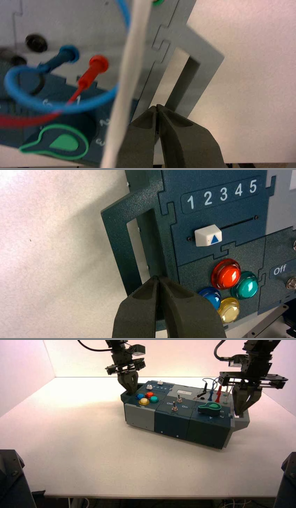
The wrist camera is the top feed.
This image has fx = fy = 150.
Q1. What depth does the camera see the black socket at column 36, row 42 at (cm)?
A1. The black socket at column 36, row 42 sits about 11.6 centimetres away.

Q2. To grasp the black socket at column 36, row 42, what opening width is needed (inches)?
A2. Around 0.7 inches across.

